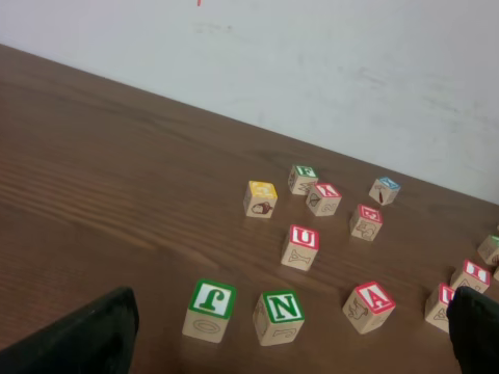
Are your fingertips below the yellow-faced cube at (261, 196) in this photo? Yes
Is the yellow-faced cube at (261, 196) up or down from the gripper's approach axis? Down
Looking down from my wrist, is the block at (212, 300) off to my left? Yes
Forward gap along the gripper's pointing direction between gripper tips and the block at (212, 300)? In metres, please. About 0.117 m
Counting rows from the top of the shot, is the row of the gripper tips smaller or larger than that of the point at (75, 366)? Smaller
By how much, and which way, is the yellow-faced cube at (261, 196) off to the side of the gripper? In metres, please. Left: 0.032 m
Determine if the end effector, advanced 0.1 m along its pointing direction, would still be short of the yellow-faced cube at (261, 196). Yes
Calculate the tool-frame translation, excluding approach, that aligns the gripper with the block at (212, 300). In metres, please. Left: 0.056 m, down: 0.113 m
